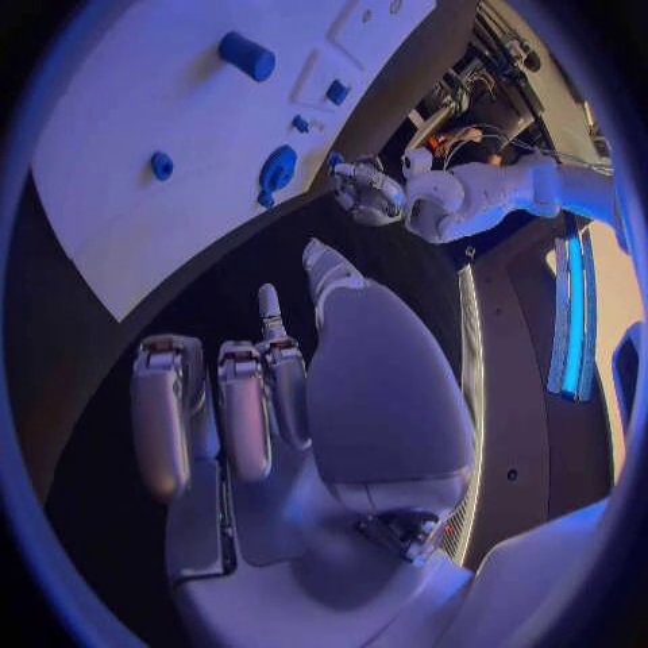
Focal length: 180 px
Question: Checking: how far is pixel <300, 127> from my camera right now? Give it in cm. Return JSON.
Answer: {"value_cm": 17.0}

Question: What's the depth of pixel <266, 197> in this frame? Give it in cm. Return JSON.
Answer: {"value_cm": 23.7}

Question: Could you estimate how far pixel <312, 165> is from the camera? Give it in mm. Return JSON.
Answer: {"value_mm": 295}

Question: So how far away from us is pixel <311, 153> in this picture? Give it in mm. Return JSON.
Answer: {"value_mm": 258}

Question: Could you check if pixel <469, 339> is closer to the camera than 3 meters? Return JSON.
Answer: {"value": true}

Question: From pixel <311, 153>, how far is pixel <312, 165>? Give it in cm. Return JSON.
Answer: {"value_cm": 3.8}

